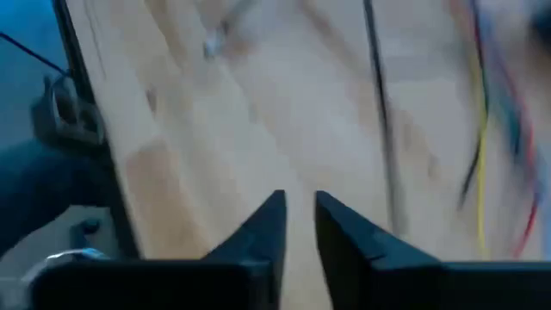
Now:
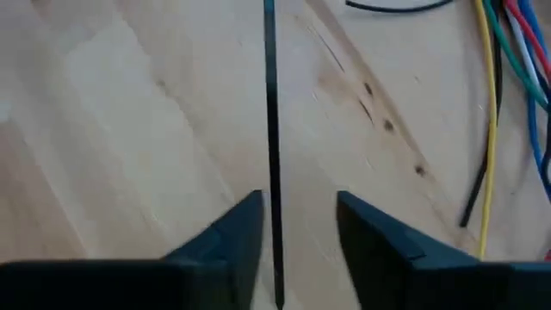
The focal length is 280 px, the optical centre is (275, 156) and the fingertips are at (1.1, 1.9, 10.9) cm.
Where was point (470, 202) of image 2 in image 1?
[467, 181]
